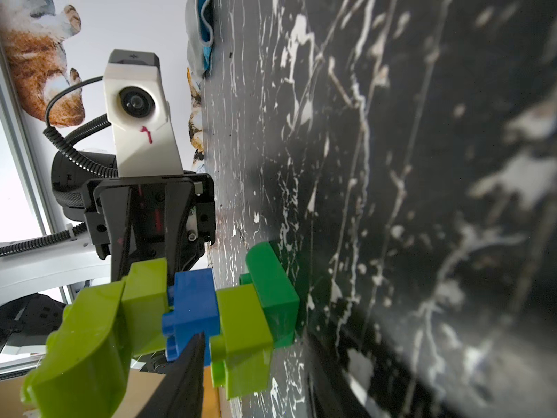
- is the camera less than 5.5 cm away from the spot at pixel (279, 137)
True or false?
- False
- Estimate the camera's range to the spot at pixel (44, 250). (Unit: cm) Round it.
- Approx. 23 cm
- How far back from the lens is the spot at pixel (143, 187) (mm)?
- Approx. 153 mm
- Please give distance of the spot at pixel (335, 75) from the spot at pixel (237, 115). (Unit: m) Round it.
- Approx. 0.12 m
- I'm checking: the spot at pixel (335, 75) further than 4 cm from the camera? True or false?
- True
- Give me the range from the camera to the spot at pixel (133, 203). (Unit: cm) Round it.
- Approx. 15 cm
